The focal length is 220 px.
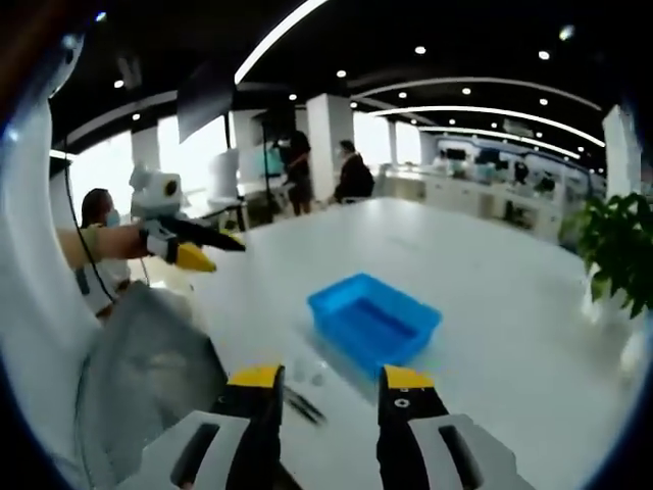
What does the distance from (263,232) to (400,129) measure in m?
5.356

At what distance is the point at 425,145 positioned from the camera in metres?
4.726

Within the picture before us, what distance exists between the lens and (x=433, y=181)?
7.639 feet

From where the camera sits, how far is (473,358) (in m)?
0.242

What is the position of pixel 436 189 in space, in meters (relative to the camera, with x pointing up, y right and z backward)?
(0.884, 1.321, -2.328)

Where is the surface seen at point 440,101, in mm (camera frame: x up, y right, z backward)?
(3318, 2314, -3130)

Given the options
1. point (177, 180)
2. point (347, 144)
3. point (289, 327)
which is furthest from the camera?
point (347, 144)

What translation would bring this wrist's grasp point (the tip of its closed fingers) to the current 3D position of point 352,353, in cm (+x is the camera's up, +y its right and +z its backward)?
(-6.2, 2.7, -14.4)

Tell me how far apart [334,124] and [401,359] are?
4014mm

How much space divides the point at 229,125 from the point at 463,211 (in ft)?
8.144

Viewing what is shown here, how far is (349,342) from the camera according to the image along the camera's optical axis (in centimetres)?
26.6

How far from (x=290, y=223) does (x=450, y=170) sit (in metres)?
4.871

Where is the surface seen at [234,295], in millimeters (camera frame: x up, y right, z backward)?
(-72, -199, -419)

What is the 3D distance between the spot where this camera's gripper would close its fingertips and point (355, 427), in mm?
137

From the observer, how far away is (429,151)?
4.731m

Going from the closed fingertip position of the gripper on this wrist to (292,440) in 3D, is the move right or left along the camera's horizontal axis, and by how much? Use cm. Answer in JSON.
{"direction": "left", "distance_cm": 4.4}

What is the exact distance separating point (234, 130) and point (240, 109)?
1.385 ft

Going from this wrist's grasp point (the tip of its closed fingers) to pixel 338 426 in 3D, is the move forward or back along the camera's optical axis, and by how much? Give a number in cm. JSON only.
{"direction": "forward", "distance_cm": 6.2}

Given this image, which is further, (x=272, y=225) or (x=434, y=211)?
(x=434, y=211)

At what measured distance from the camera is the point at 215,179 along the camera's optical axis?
86.8 centimetres

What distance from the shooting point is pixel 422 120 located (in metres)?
4.277

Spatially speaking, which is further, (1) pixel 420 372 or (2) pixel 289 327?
(2) pixel 289 327

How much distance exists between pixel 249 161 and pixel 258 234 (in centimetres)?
345.3

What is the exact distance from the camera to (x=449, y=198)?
2.234 meters

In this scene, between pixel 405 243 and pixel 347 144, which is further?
pixel 347 144

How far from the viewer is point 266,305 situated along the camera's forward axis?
389mm

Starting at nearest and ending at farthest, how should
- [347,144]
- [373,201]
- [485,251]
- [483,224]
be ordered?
[485,251] < [483,224] < [373,201] < [347,144]
